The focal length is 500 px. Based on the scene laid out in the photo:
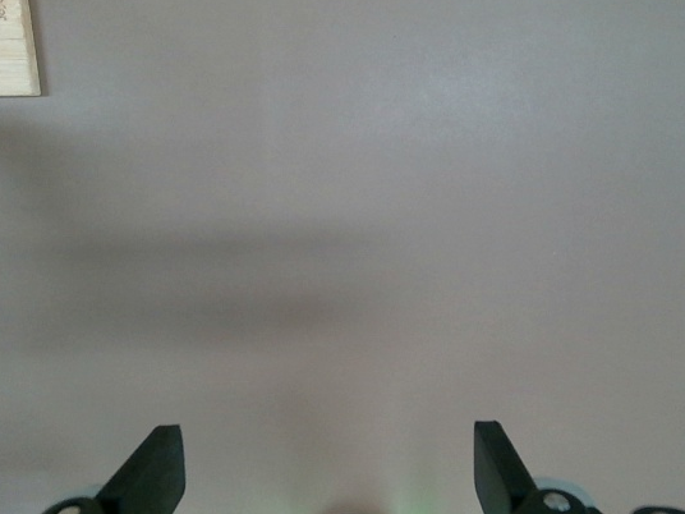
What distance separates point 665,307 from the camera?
63.4cm

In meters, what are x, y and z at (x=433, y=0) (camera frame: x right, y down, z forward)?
(0.107, -0.301, 0.570)

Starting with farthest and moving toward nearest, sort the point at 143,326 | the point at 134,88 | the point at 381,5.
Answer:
1. the point at 143,326
2. the point at 134,88
3. the point at 381,5

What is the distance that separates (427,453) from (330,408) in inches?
6.07

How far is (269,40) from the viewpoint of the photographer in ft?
1.945

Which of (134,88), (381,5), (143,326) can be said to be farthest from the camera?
(143,326)

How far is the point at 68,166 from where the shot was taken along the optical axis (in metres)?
0.643

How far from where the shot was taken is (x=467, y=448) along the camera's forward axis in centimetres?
69.7

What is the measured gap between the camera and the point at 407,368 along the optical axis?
67.6cm

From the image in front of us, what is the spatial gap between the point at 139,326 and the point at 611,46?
69.9 centimetres

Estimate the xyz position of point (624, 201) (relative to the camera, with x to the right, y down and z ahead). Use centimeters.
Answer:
(35.7, -7.0, 60.8)

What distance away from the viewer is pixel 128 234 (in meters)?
0.658

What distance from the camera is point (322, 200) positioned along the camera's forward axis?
63.2 cm

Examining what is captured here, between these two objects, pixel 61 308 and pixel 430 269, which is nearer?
pixel 430 269

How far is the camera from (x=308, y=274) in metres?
0.655

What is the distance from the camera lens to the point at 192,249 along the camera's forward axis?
65.8 centimetres

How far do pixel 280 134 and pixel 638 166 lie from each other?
44.8 centimetres

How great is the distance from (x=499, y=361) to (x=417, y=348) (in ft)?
0.371

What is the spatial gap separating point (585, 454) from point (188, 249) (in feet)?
2.037

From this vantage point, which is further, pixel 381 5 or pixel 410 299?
pixel 410 299

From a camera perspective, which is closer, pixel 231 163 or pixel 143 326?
pixel 231 163

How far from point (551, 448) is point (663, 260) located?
30.1cm

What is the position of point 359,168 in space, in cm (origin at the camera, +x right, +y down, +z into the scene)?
(2.2, -11.1, 62.0)
